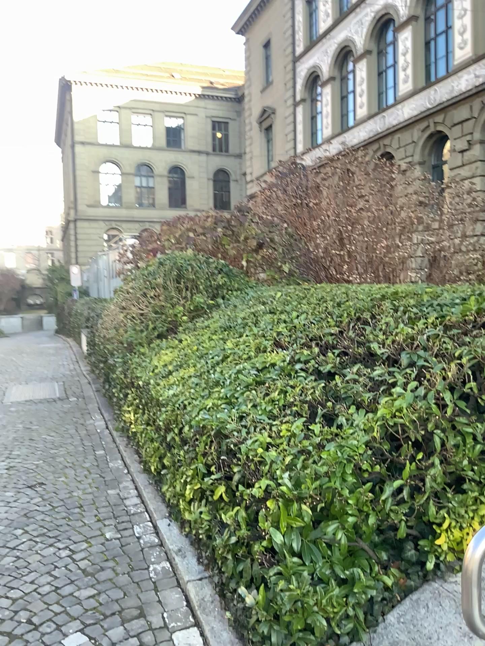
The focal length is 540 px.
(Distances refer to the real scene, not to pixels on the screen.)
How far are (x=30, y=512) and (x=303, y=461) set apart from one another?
2.49 meters

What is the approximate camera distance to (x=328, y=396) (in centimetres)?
265

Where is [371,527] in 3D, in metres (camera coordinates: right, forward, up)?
(0.52, 2.13, -0.84)

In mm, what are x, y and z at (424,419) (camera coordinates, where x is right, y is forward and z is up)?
(793, 2330, -447)

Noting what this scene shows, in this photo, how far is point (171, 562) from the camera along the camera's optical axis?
304 cm

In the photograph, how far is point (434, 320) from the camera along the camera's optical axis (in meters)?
2.99

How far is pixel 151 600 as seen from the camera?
2705 millimetres

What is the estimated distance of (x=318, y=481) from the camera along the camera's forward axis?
83.3 inches

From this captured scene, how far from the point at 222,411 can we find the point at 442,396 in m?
1.23

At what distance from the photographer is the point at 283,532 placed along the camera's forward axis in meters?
2.19

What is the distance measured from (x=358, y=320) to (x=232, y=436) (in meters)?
1.24

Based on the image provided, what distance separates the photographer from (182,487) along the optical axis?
326 cm

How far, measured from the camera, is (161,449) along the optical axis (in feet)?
12.7

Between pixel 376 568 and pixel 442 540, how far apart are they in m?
0.29

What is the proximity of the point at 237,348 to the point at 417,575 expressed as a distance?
2105 mm

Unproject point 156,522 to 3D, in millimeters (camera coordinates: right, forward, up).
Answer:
(-565, 3578, -1376)

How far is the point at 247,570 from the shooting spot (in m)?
2.42

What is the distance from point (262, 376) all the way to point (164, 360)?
1809mm
